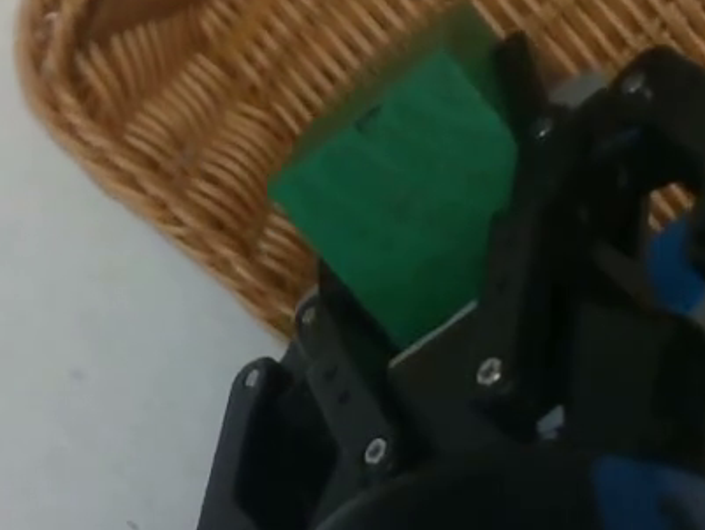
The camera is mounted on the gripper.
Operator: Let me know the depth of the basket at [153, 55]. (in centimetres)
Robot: Approximately 30 centimetres.
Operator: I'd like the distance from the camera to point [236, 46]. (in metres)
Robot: Looks like 0.32 metres.
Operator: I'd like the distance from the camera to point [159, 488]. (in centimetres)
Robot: Estimated at 41 centimetres.
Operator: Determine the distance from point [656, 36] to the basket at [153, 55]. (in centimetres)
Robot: The distance is about 14 centimetres.
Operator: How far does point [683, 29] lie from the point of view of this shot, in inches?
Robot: 12 inches from the camera.
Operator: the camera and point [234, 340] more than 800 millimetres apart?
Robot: No.
